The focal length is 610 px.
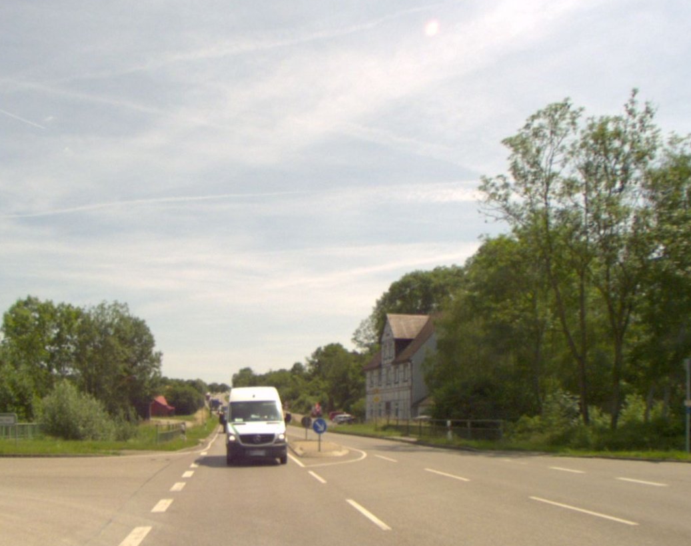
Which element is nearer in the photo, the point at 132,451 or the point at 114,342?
the point at 132,451

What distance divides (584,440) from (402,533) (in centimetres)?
2039

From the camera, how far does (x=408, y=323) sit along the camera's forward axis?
256ft

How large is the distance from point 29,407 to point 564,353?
38.2 metres

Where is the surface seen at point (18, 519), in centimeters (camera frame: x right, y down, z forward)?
(-551, 400, 884)

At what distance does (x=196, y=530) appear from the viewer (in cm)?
821

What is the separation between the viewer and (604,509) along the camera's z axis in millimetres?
10624

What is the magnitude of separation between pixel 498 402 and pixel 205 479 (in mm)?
24077

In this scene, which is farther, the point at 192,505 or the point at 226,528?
the point at 192,505

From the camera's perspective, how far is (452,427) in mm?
30417

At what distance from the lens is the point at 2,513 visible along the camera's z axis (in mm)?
9326

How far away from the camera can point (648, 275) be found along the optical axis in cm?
3365

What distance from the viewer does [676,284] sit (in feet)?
108

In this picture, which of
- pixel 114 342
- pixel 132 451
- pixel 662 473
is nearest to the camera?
pixel 662 473

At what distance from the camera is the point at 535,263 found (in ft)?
127

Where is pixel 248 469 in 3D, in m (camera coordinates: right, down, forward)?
(-3.02, 5.95, 17.88)

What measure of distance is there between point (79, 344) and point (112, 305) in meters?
6.26

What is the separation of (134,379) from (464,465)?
50.1 meters

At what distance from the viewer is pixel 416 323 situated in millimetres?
78174

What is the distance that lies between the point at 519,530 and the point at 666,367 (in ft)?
78.1

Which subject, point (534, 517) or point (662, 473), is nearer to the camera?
point (534, 517)

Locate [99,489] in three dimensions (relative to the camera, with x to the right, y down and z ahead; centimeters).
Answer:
(-581, 495, 1291)

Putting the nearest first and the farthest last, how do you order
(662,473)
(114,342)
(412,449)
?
1. (662,473)
2. (412,449)
3. (114,342)
